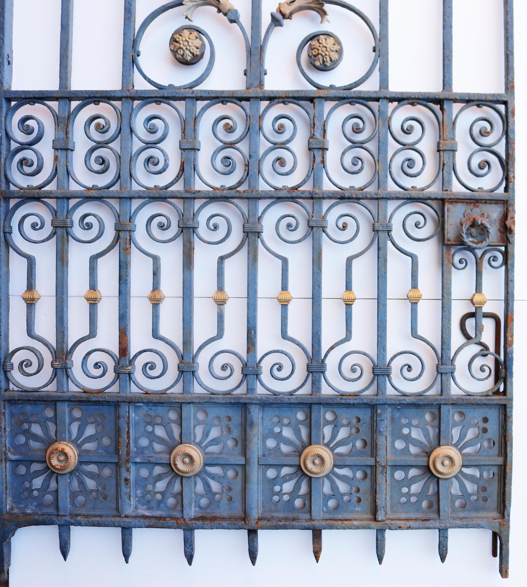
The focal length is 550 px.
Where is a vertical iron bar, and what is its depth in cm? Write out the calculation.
Pixel: (189, 243)
Edge pixels: (187, 394), (189, 98)
Span in the image = sqrt((189 - 187)**2 + (394 - 98)**2) = 296 px
True span ~ 56.2 cm
Distance = focal length * true span / span in the image = 550 * 56.2 / 296 = 104.4 cm
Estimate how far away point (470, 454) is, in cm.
105.8
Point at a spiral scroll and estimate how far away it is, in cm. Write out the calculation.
Pixel: (27, 145)
Edge pixels: (27, 100), (30, 189)
Span in the image = sqrt((30 - 27)**2 + (189 - 100)**2) = 89 px
True span ~ 17.2 cm
Distance = focal length * true span / span in the image = 550 * 17.2 / 89 = 106.3 cm
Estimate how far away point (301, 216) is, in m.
1.07
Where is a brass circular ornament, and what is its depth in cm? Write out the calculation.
Pixel: (187, 46)
Edge pixels: (179, 27), (194, 63)
Span in the image = sqrt((194 - 179)**2 + (63 - 27)**2) = 39 px
True span ~ 7.4 cm
Distance = focal length * true span / span in the image = 550 * 7.4 / 39 = 104.4 cm
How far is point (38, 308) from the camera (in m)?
1.09
